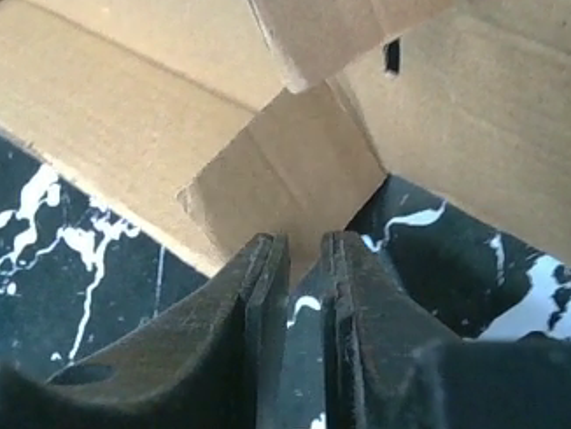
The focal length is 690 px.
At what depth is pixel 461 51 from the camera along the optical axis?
127 millimetres

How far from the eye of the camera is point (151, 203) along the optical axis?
0.536ft

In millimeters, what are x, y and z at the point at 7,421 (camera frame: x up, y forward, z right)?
(-10, 34, -13)

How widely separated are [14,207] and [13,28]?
0.069 meters

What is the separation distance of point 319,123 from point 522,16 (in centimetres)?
4.9

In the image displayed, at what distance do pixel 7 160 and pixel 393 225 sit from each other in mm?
168

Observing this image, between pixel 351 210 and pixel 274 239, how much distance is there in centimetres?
4.1

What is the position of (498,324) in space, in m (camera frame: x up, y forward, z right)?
(-0.026, 0.160, 0.050)

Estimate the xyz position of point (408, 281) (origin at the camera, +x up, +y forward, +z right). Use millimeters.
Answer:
(-17, 173, 31)

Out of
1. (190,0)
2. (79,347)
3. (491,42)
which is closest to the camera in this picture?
(491,42)

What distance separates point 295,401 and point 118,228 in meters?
0.086

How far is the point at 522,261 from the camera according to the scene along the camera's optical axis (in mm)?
156

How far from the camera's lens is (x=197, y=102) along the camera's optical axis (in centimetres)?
18.2

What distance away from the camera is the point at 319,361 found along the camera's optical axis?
0.621ft

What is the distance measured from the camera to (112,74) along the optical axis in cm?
20.1

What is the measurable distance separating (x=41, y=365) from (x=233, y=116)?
5.48 inches

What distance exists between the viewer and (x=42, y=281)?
0.261 m

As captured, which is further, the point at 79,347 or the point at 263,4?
the point at 79,347

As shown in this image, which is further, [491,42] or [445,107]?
[445,107]

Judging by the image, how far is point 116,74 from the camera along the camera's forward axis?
20.0cm

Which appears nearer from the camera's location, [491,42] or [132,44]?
[491,42]

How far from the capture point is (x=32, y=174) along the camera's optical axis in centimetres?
26.4

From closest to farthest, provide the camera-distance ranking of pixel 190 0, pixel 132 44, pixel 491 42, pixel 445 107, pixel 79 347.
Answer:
pixel 491 42, pixel 445 107, pixel 190 0, pixel 132 44, pixel 79 347
